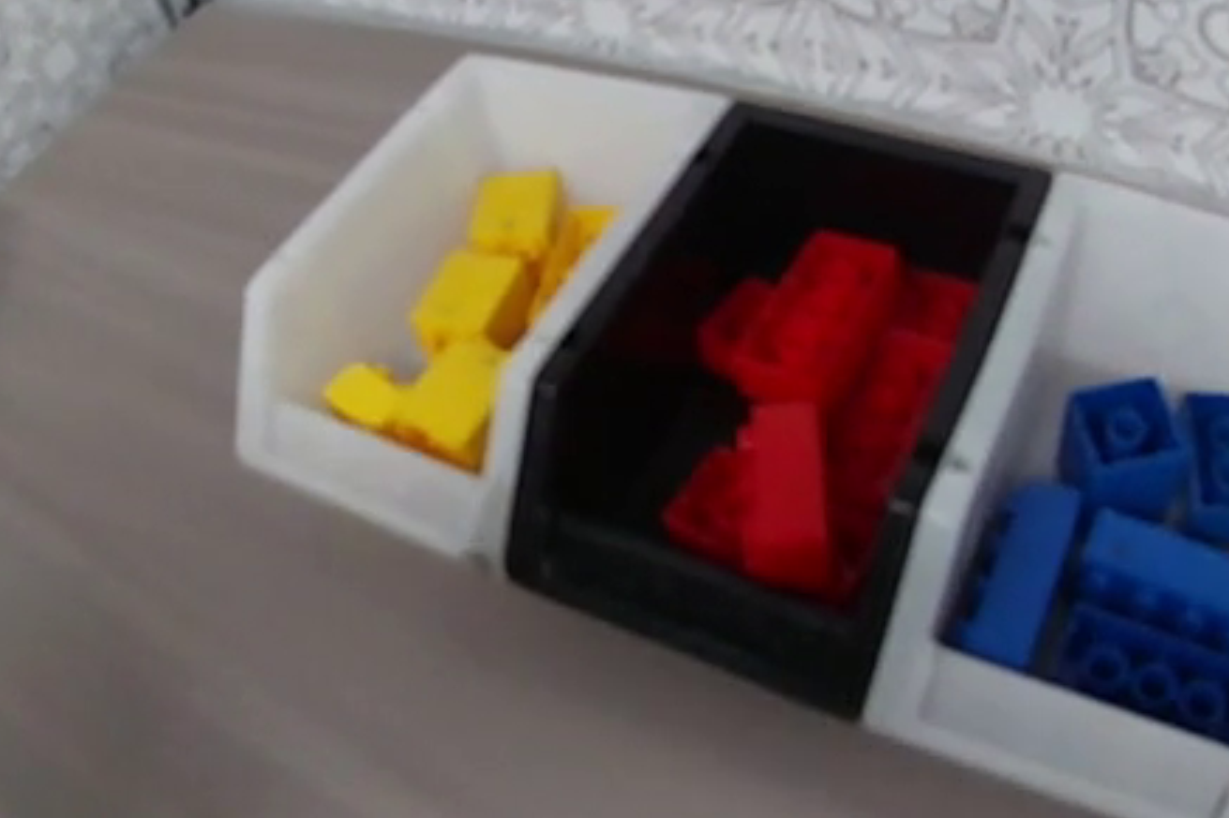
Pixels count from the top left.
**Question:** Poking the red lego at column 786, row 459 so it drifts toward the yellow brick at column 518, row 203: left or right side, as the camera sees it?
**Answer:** right

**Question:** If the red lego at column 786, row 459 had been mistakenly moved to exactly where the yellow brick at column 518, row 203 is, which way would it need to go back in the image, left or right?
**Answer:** right

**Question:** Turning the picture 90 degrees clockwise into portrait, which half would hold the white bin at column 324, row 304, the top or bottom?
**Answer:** top

